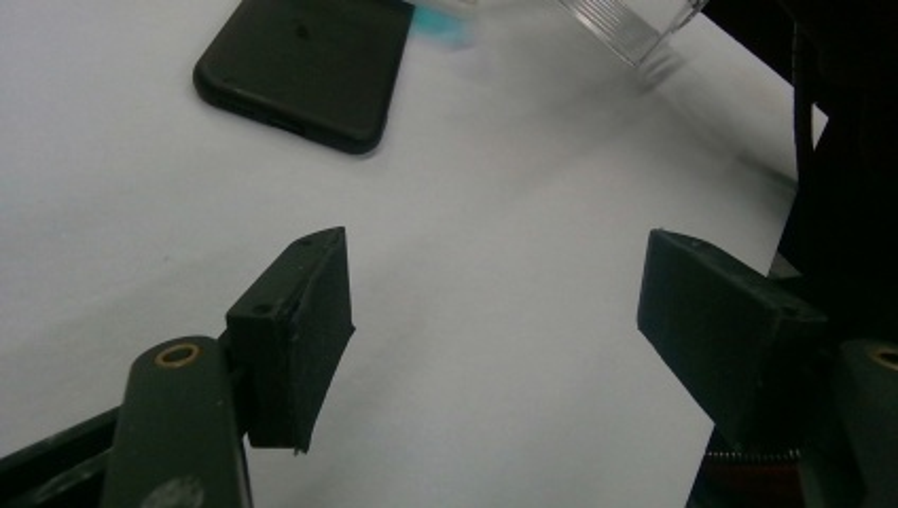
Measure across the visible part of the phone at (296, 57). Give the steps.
Actual span ≈ 7.7 cm
Endpoints: (217, 38), (394, 82)
Span in the image = √((394 − 217)² + (82 − 38)²) = 182 px
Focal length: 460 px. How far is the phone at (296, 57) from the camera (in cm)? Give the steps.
Depth = focal length × actual span / span in the image = 460 × 7.7 / 182 = 19.5 cm
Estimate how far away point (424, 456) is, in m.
0.15
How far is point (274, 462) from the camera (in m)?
0.13
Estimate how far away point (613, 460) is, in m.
0.17
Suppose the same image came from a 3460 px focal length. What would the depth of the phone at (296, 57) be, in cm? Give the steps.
Depth = focal length × actual span / span in the image = 3460 × 7.7 / 182 = 146.4 cm
